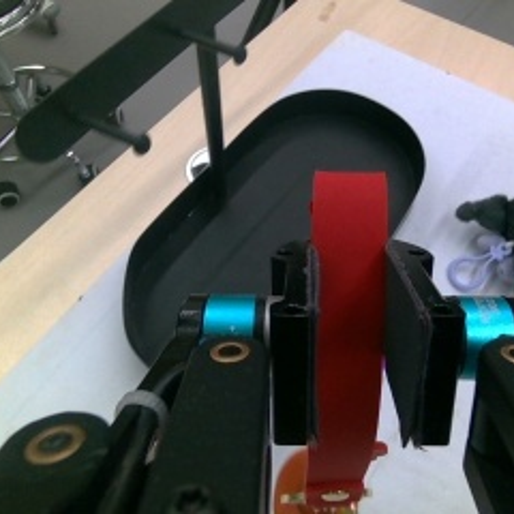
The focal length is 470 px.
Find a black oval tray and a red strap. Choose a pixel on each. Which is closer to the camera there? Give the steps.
Black oval tray: pixel (172, 266), depth ≈ 35.6 cm
Red strap: pixel (345, 311), depth ≈ 10.4 cm
Compare the depths: 10.4 < 35.6
Closer to the camera: red strap
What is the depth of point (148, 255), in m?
0.34
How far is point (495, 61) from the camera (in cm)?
53.2
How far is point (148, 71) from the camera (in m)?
0.21
